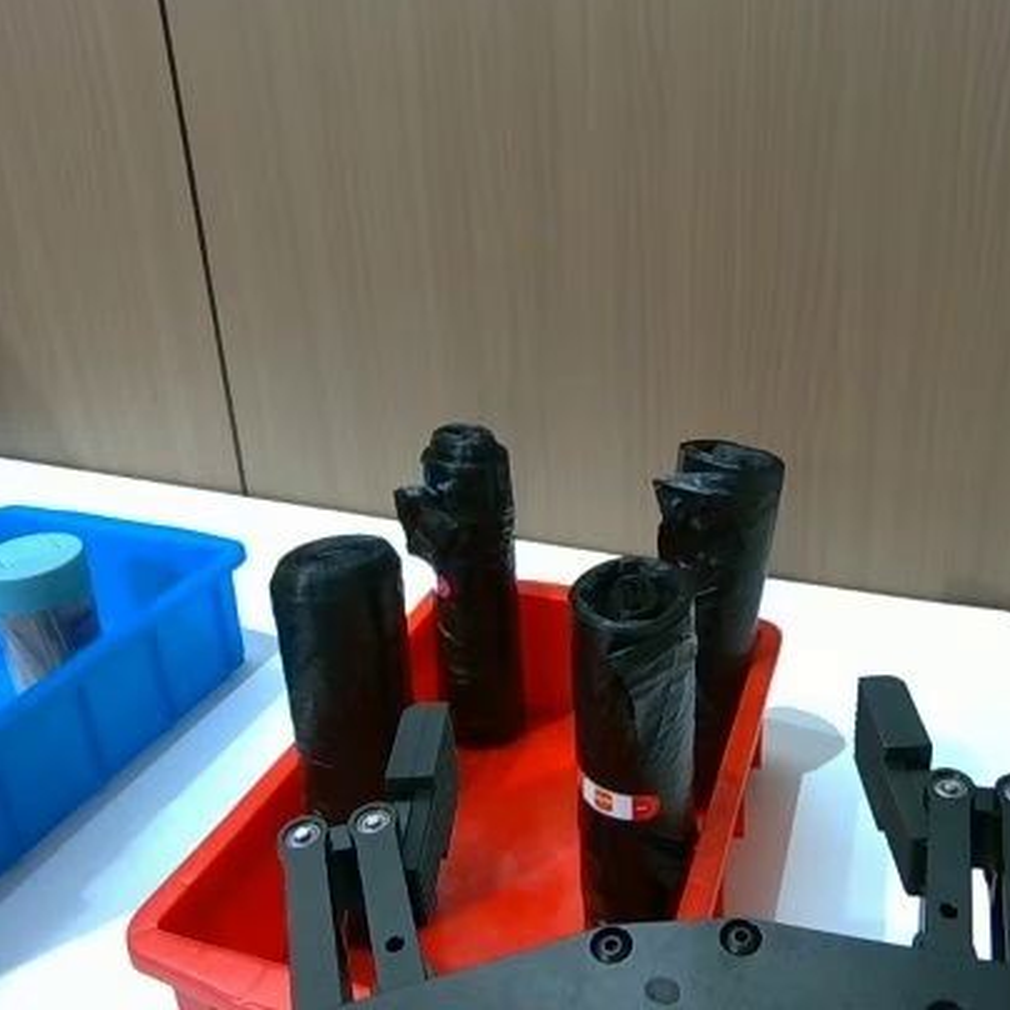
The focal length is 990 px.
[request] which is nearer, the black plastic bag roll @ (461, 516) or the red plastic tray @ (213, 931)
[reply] red plastic tray
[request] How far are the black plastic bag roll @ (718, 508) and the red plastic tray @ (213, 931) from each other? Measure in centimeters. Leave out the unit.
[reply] 24
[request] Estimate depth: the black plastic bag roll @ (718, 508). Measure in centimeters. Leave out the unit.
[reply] 41
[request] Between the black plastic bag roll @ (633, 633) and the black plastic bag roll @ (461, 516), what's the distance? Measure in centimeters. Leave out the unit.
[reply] 16
